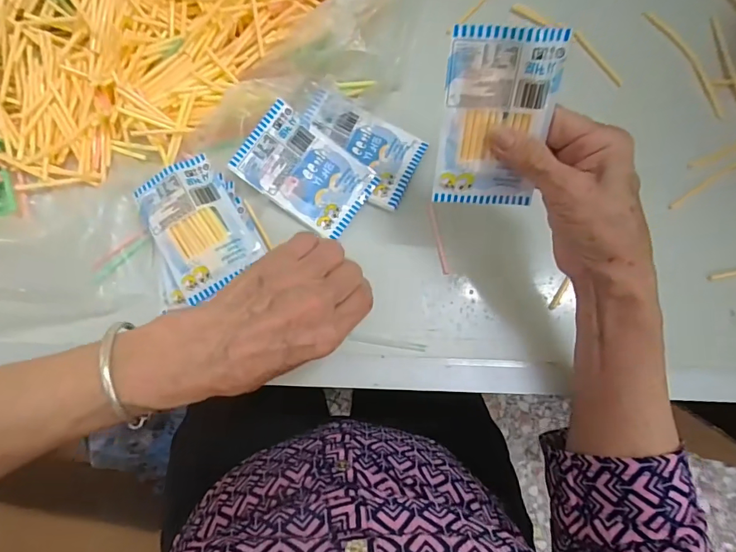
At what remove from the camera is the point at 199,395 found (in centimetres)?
24.3

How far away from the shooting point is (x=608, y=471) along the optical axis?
27.6cm

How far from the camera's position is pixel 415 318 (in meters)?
0.348

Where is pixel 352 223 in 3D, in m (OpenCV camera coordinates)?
(-0.013, -0.043, 0.357)

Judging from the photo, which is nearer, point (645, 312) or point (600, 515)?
point (645, 312)

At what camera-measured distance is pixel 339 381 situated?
0.331 meters

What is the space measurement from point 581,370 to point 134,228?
35.8cm

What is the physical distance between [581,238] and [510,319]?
4.65 inches

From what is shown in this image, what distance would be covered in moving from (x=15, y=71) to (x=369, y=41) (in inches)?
11.60

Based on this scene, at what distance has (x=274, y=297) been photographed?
0.254 m

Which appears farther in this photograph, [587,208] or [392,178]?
[392,178]

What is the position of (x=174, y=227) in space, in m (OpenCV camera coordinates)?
(-0.148, -0.037, 0.334)

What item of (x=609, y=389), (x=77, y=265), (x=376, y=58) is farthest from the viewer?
(x=376, y=58)

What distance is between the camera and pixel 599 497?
11.03 inches

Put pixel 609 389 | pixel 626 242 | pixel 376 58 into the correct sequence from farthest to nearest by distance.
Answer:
pixel 376 58
pixel 609 389
pixel 626 242

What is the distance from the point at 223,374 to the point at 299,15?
0.294 metres

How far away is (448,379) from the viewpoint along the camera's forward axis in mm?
334

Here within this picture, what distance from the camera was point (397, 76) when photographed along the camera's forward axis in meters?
0.377

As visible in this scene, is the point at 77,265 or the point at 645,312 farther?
the point at 77,265

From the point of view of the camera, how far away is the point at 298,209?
1.168ft

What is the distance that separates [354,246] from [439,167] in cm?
10.4

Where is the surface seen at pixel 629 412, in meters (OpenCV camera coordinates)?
(0.160, 0.083, 0.267)

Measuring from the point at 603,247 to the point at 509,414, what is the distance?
0.781 m
